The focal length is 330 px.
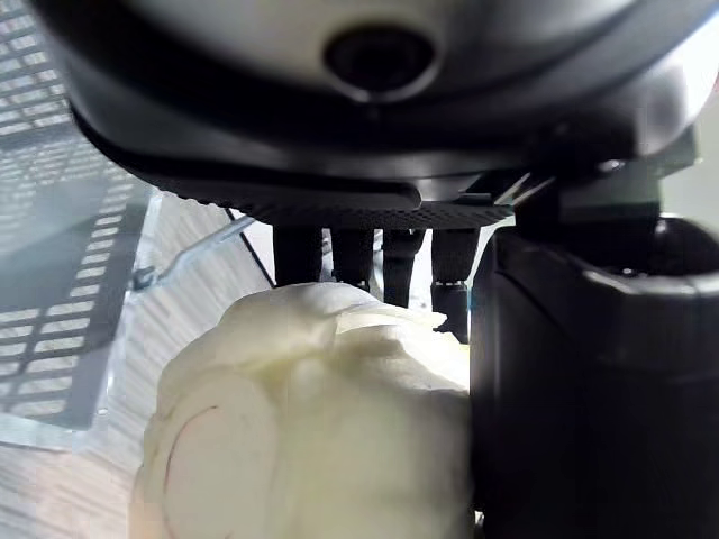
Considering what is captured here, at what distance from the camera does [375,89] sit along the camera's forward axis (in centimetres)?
4.5

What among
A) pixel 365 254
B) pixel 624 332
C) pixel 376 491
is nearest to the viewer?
pixel 624 332

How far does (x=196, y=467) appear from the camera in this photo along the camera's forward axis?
0.070 meters

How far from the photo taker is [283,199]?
66 millimetres

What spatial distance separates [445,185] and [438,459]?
5.0 cm

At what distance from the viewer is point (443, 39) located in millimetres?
38

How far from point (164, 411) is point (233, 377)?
0.022m

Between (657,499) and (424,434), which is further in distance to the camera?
(424,434)

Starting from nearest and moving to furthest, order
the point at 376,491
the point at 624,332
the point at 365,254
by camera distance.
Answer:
the point at 624,332 → the point at 376,491 → the point at 365,254

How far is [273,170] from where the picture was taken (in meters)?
0.058

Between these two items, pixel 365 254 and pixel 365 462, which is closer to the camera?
pixel 365 462

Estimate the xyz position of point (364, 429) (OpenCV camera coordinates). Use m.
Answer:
(-0.002, 0.026, 0.063)

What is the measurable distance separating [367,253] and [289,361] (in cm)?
8.0

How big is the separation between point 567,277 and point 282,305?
0.064 m

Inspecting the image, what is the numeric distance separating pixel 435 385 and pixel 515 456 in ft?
0.062

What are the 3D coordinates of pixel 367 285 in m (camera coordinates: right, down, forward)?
(-0.003, -0.001, 0.162)

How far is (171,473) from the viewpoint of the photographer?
73 mm

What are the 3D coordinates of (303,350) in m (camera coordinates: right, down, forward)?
(-0.016, 0.014, 0.075)

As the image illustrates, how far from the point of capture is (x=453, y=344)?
0.084 m

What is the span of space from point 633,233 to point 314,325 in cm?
6.3

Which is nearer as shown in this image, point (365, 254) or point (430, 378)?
point (430, 378)

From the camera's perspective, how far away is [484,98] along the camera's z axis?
4.4cm

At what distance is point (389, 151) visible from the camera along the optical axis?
5.2 centimetres
